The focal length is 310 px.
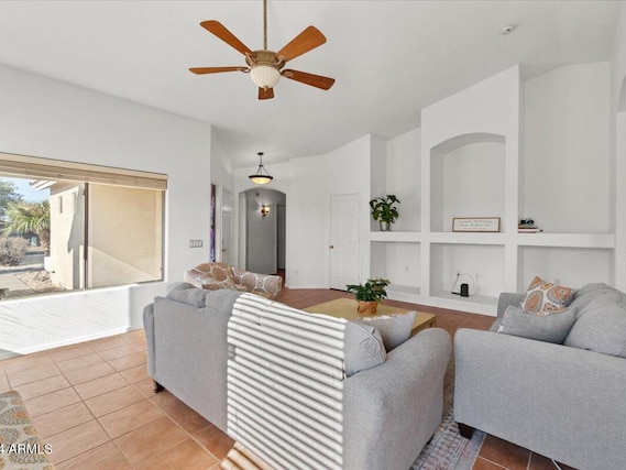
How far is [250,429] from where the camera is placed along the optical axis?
67.7 inches

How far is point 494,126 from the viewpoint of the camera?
4.47m

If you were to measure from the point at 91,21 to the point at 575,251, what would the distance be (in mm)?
6337

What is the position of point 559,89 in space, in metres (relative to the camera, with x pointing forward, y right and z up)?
(4.40, 3.64, 2.14)

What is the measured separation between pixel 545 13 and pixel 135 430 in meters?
5.30

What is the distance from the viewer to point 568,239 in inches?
155

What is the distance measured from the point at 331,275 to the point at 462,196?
10.1 feet

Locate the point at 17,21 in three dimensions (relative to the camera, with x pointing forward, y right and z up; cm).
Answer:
(261, -241, 175)

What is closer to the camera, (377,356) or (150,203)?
(377,356)

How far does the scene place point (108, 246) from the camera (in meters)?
4.04

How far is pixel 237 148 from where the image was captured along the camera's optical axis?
629cm

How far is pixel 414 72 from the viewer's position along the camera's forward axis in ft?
13.4

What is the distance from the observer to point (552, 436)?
4.93 feet

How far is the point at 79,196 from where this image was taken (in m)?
3.80

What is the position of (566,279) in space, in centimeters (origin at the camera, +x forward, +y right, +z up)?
(448, 381, -66)

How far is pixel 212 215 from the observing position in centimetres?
583

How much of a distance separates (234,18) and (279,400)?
10.2 ft

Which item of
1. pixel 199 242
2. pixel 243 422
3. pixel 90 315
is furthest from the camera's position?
pixel 199 242

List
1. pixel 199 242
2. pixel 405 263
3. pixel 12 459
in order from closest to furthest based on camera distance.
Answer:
pixel 12 459
pixel 199 242
pixel 405 263

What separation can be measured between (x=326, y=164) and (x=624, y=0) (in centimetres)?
493

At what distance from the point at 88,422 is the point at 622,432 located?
10.0 feet

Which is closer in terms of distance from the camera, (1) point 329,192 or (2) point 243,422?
(2) point 243,422

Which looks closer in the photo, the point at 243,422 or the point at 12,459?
the point at 12,459
